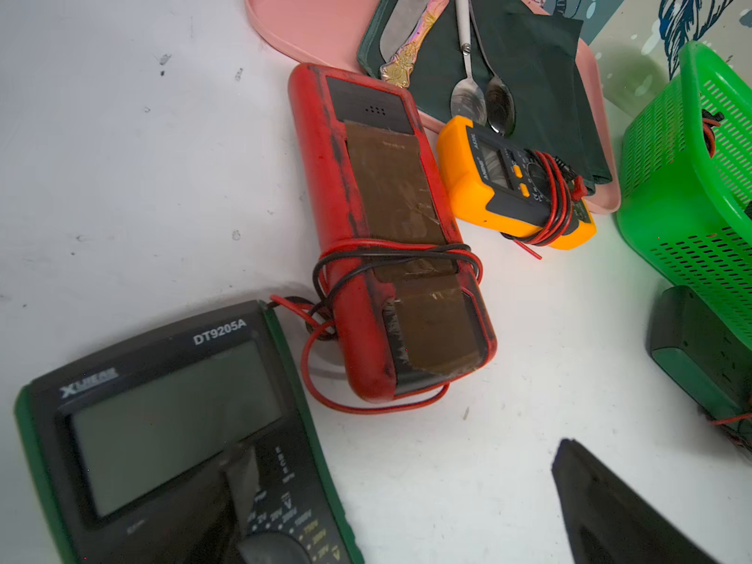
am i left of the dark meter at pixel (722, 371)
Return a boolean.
True
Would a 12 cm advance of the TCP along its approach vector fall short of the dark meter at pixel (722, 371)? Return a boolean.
True
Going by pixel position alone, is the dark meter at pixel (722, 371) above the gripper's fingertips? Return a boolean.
True
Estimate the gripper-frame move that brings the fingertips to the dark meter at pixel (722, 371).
Right: 28.2 cm, down: 11.0 cm, forward: 15.2 cm
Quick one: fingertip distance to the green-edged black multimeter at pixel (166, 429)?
Approx. 9.3 cm
